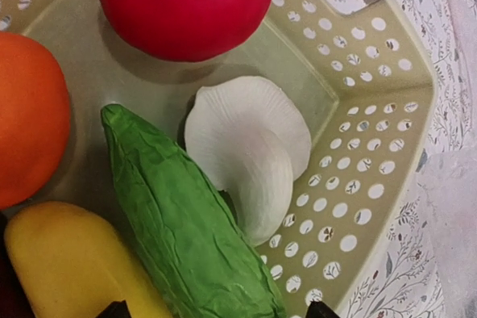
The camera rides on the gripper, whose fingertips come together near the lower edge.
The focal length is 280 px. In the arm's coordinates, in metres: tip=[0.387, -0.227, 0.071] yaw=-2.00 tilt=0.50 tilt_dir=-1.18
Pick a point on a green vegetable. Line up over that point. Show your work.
Green vegetable: pixel (197, 256)
Going straight down, the gripper lands at: (217, 317)
Offset right in the picture ~ -0.005 m
Offset up in the picture ~ 0.024 m
Picture right, in the arm's axes = (cos(yaw), sin(yaw)) = (cos(-2.00), sin(-2.00)) = (-0.416, -0.909)
Picture up, in the arm's axes = (-sin(yaw), cos(yaw)) = (0.909, -0.416)
Move = offset right * picture right + offset up * picture up = -0.005 * (-0.416, -0.909) + 0.024 * (0.909, -0.416) = (0.024, -0.005) m
Goal = tip + move = (0.387, -0.227) + (0.024, -0.005) = (0.411, -0.232) m
Distance to move = sqrt(0.024**2 + (-0.005)**2) = 0.025 m
Lined up before the move (within 0.02 m)? 0.025 >= 0.02, so no
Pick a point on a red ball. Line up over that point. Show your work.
Red ball: pixel (180, 24)
Going straight down, the gripper lands at: (217, 317)
Offset right in the picture ~ -0.009 m
Offset up in the picture ~ 0.111 m
Picture right, in the arm's axes = (cos(yaw), sin(yaw)) = (cos(-2.00), sin(-2.00)) = (-0.416, -0.909)
Picture up, in the arm's axes = (-sin(yaw), cos(yaw)) = (0.909, -0.416)
Move = offset right * picture right + offset up * picture up = -0.009 * (-0.416, -0.909) + 0.111 * (0.909, -0.416) = (0.105, -0.038) m
Goal = tip + move = (0.387, -0.227) + (0.105, -0.038) = (0.492, -0.265) m
Distance to move = sqrt(0.105**2 + (-0.038)**2) = 0.112 m
Lined up before the move (within 0.02 m)? 0.112 >= 0.02, so no
